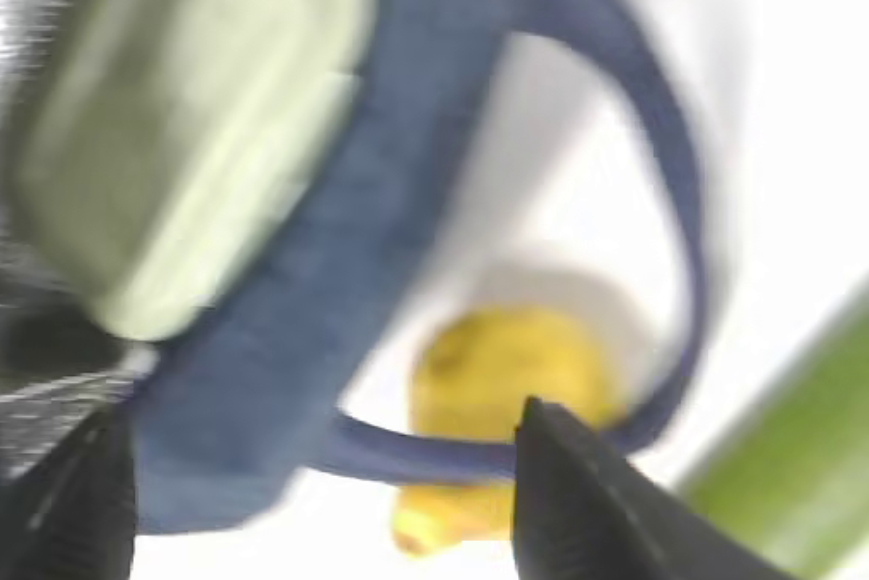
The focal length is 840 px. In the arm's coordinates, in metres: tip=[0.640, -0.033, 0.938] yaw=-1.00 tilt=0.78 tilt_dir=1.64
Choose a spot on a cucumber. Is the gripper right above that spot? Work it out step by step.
Cucumber: pixel (787, 485)
Where the gripper would land: (683, 340)
Error right in the image ≈ 0.029 m
Error up in the image ≈ -0.038 m
Image right, in the arm's axes = (cos(yaw), sin(yaw)) = (cos(-1.00), sin(-1.00)) = (0.540, -0.841)
Image up, in the arm's axes = (-sin(yaw), cos(yaw)) = (0.841, 0.540)
Move = error right · image right + error up · image up = 0.029 · (0.540, -0.841) + (-0.038) · (0.841, 0.540) = (-0.016, -0.045) m
New position = tip + move = (0.640, -0.033) + (-0.016, -0.045) = (0.624, -0.078) m
Length of the move = √((-0.016)² + (-0.045)²) = 0.048 m
Lined up (within 0.02 m)? 0.048 ≥ 0.02, so no
